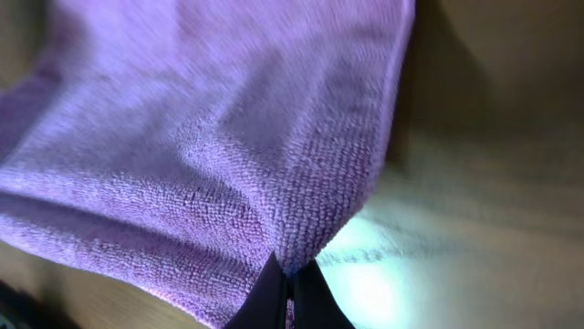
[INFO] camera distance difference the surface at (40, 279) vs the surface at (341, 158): 26.1 centimetres
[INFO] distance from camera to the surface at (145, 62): 21.0 centimetres
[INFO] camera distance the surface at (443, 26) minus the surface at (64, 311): -22.1 centimetres
